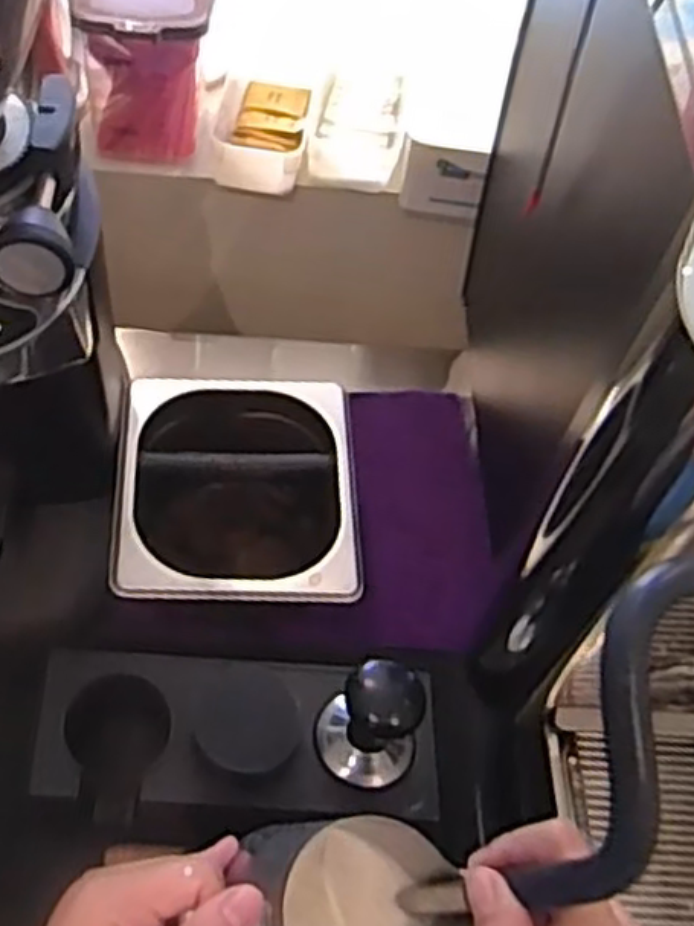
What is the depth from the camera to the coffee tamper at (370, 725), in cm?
56.8
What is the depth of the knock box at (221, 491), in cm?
70.5
